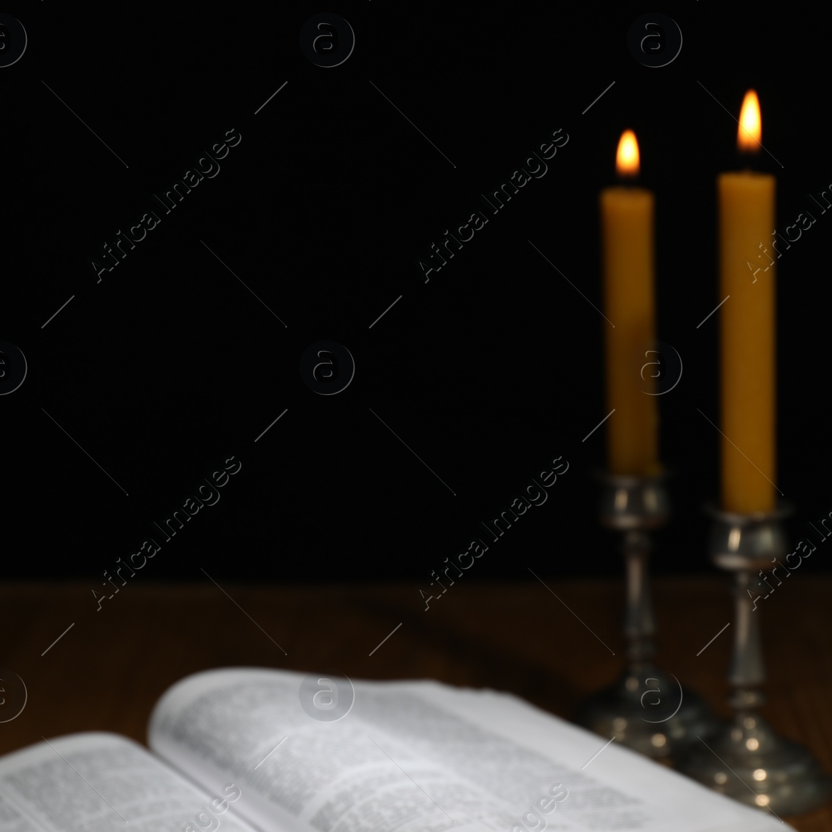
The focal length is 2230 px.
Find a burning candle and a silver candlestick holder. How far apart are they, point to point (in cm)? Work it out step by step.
Burning candle: pixel (747, 324), depth ≈ 81.1 cm
Silver candlestick holder: pixel (748, 734), depth ≈ 84.6 cm
Offset across the image ≈ 15.2 cm
Depth offset = 84.6 - 81.1 = 3.5 cm
Total distance = √(offset across the image² + depth offset²) = √(15.2² + 3.5²) = 15.6 cm
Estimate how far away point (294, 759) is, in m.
0.784
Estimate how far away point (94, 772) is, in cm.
80.3
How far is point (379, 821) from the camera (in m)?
0.737
